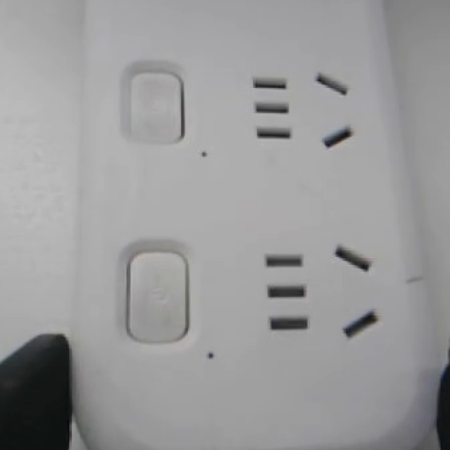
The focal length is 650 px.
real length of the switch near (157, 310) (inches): 0.7
